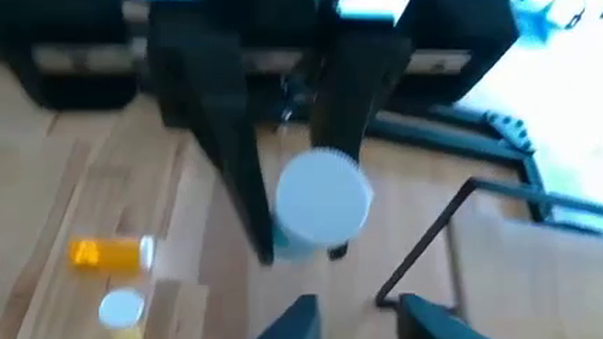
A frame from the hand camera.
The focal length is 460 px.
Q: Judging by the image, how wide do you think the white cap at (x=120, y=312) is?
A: Edge to edge, the white cap at (x=120, y=312) spans 2.8 centimeters.
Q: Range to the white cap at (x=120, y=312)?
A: The distance from the camera to the white cap at (x=120, y=312) is 30.4 centimeters.
